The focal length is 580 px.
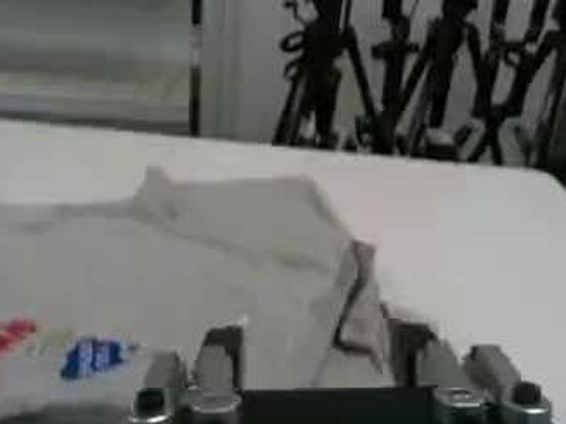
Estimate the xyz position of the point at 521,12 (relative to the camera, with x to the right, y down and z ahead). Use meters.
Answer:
(0.668, -0.555, 1.574)

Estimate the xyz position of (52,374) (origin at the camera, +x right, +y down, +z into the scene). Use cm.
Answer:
(-12.8, 9.1, 32.3)

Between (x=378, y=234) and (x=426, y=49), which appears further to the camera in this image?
(x=426, y=49)

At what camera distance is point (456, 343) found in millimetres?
378

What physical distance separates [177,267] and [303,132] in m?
0.787

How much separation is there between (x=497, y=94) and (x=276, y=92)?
0.614 metres

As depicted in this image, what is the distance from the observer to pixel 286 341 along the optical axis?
367 mm

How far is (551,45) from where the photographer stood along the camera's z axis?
1234 millimetres

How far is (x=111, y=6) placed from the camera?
1.371 m

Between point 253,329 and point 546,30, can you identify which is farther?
point 546,30

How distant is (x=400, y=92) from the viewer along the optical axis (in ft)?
3.965

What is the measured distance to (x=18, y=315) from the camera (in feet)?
1.211

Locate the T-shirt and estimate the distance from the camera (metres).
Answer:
[94, 295], 0.398 metres

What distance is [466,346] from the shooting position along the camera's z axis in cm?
37.5

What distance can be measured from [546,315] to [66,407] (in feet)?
1.077

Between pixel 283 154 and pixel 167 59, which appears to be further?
pixel 167 59

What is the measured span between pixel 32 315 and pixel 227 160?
1.085 ft

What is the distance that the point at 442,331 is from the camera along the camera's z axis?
1.280ft
